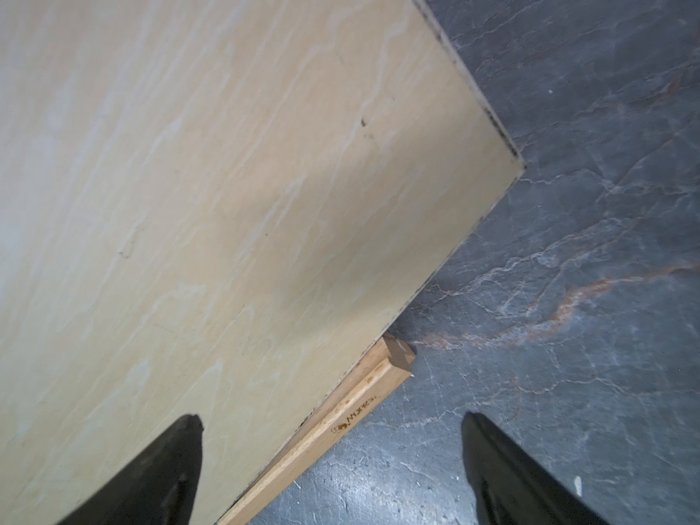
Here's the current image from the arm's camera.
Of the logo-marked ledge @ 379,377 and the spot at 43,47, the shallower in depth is the spot at 43,47.
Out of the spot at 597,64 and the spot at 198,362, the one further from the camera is the spot at 597,64.
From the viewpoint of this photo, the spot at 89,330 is 11.6 cm away.
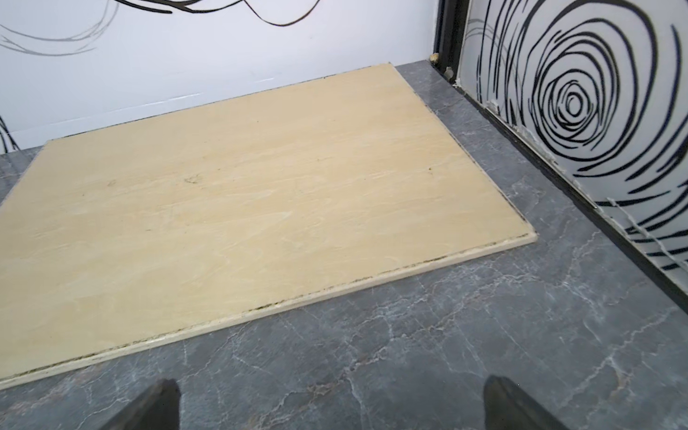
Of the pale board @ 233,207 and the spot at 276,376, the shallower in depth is the spot at 276,376.
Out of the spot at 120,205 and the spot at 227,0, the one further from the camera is the spot at 227,0.
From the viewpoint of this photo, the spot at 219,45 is 40.3 cm away.
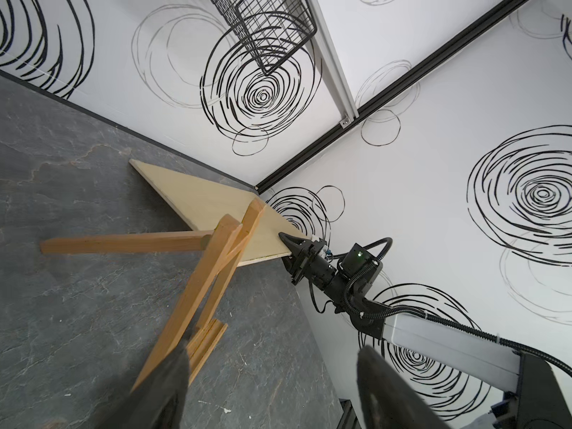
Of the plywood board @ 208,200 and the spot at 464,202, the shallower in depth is the plywood board @ 208,200.
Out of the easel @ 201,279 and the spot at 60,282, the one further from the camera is the spot at 60,282.
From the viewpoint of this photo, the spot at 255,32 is 48.0 cm away.
